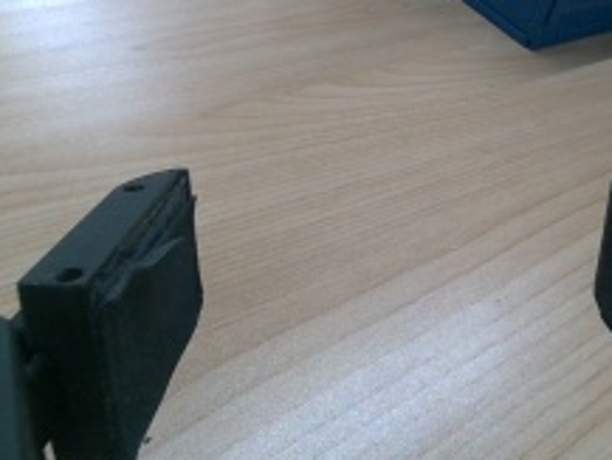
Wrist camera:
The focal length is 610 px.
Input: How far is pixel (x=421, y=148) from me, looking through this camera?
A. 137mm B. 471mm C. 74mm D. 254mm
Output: D
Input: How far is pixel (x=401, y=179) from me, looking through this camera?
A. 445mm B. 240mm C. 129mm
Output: B
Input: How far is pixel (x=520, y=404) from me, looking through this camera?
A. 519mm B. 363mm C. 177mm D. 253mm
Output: C
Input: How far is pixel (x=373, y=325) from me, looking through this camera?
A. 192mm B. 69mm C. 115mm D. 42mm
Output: A
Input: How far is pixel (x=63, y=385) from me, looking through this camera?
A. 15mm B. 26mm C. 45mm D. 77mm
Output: D
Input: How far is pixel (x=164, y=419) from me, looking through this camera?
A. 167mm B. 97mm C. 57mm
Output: A
